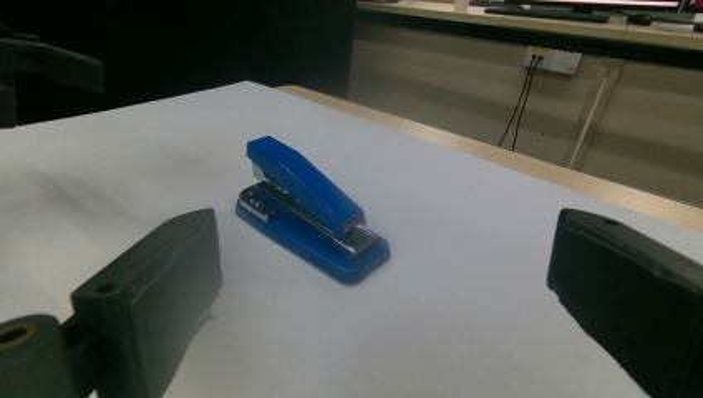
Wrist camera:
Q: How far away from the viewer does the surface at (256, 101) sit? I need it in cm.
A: The camera is 55.5 cm from the surface at (256, 101).
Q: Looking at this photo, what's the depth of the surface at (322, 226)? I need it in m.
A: The surface at (322, 226) sits about 0.257 m away.
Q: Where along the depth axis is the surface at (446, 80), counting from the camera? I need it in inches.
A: It's 58.3 in away.
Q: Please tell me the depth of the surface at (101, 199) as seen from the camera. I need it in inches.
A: Estimated at 12.3 in.
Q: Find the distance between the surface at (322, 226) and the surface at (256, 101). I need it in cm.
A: Estimated: 36.4 cm.
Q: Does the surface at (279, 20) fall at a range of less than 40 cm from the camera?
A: No.
